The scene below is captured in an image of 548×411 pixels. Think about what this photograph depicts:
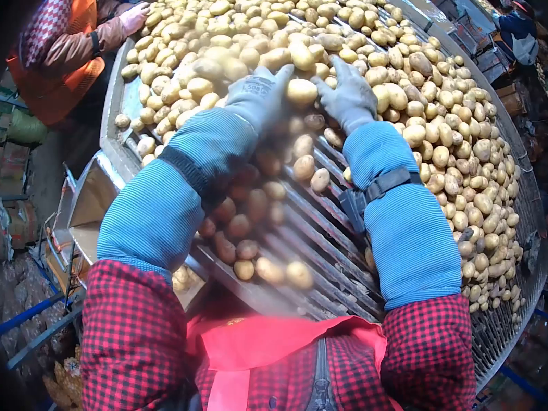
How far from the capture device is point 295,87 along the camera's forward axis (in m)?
0.318

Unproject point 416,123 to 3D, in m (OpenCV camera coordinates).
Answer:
(0.282, -0.170, 0.331)

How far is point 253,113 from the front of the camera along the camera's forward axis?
281mm

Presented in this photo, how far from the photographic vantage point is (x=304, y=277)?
14.34 inches

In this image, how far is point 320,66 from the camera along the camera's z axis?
0.328 m

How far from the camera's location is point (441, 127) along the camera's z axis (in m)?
0.325

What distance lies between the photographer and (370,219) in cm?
26.0

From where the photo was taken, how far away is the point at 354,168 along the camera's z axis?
286mm

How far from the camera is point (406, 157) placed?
24.0cm

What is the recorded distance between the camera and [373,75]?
314 mm

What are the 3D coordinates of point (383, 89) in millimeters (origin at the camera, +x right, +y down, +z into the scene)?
(206, -228, 322)

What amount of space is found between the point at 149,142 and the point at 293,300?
44.5 cm

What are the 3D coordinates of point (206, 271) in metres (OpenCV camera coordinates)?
(-0.130, 0.123, 0.375)
